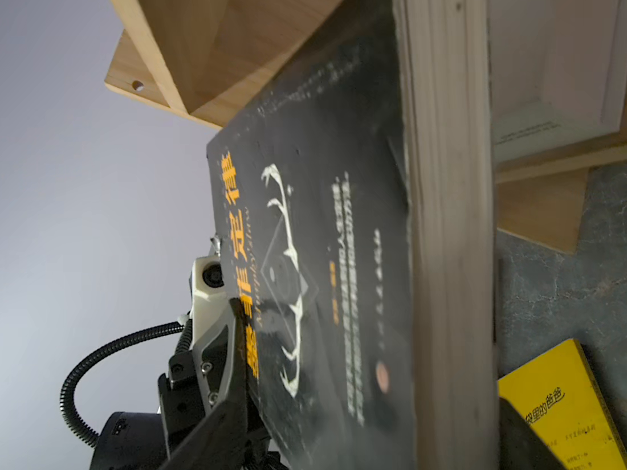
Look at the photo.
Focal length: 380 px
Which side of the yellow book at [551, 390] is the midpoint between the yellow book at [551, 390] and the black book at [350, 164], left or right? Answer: left
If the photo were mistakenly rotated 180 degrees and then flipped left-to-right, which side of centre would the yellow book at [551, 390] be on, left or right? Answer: right
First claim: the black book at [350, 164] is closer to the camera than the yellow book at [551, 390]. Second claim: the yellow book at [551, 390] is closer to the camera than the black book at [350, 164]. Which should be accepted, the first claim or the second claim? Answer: the first claim
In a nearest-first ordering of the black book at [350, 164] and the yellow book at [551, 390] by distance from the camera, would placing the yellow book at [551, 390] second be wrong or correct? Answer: correct
